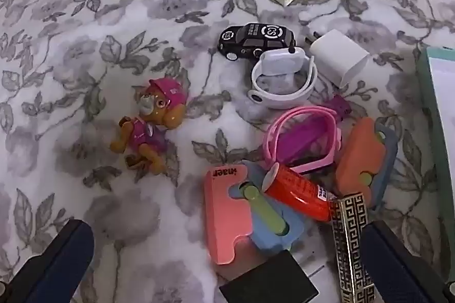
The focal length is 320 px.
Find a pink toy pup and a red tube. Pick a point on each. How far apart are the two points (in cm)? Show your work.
Pink toy pup: pixel (162, 105), depth ~ 24.9 cm
Red tube: pixel (284, 184), depth ~ 19.7 cm
Offset in the image plane ~ 10.4 cm
Depth offset = 24.9 - 19.7 = 5.2 cm
Total distance = sqrt(offset in the image plane**2 + depth offset**2) = sqrt(10.4**2 + 5.2**2) = 11.6 cm
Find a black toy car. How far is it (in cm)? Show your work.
Pixel: (247, 40)
Opposite edges: (217, 47), (293, 34)
Size in the image = sqrt((293 - 217)**2 + (47 - 34)**2) = 77 px
Actual size ~ 7.3 cm
Distance = focal length * actual size / size in the image = 320 * 7.3 / 77 = 30.3 cm
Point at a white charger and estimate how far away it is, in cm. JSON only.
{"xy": [341, 59], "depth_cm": 25.6}
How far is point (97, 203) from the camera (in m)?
0.24
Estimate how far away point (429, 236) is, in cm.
20.1
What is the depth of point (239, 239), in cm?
20.8
